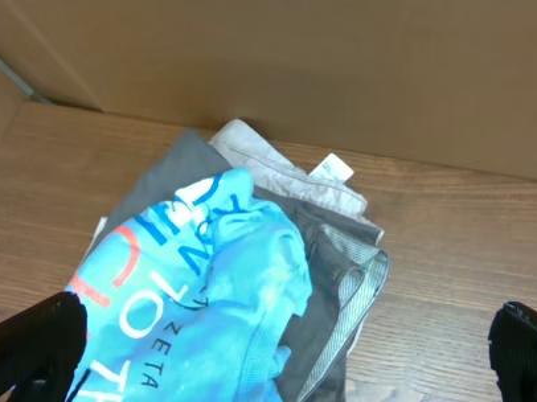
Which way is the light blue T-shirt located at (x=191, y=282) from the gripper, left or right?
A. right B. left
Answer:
B
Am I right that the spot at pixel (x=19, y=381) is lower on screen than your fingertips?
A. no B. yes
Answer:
B
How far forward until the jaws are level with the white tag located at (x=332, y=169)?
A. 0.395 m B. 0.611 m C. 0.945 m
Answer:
A
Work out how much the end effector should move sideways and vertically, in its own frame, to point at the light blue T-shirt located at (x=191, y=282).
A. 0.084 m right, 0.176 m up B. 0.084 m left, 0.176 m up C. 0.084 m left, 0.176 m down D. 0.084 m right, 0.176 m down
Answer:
C
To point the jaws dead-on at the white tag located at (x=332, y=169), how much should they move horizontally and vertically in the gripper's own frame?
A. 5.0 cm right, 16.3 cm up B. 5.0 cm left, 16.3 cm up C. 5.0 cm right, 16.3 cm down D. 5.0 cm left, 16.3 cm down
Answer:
C
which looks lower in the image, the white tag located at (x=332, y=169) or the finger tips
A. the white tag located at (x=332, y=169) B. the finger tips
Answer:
B
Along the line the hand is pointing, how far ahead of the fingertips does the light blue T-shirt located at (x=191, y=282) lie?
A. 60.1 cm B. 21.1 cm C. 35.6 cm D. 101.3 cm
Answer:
B
